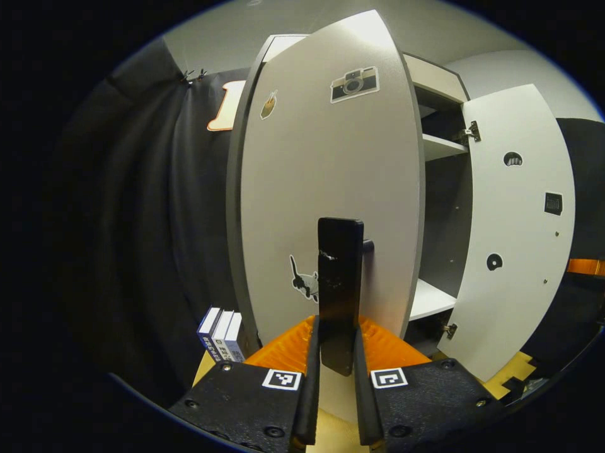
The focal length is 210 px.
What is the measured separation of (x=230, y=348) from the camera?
13.16 inches

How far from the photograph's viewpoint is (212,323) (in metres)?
0.369

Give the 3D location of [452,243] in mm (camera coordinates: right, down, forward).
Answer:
(339, 44, 365)

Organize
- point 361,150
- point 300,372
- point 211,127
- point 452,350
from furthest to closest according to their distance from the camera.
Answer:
point 211,127, point 452,350, point 361,150, point 300,372

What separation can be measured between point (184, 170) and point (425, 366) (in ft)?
2.340

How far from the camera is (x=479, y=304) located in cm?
25.7

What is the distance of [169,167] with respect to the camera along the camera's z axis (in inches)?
20.87

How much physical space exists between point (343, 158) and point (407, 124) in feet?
0.158

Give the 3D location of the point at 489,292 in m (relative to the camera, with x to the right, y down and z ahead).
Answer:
(0.348, 0.146, 0.236)

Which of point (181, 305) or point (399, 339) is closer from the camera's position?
point (399, 339)

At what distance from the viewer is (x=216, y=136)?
575 millimetres

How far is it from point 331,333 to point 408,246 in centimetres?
7.7

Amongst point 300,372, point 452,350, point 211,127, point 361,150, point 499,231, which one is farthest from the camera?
point 211,127

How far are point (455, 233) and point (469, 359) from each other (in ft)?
1.128

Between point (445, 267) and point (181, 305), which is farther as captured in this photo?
point (181, 305)

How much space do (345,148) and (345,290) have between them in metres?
0.100

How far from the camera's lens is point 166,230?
1.806 ft

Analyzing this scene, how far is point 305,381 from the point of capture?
61 mm

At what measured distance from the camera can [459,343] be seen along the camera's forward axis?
273 millimetres

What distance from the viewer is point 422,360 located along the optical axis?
0.209 feet

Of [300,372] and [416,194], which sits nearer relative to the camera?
[300,372]

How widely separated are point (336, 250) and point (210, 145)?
0.661 m

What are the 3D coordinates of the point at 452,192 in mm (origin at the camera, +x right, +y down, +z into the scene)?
(338, -93, 360)
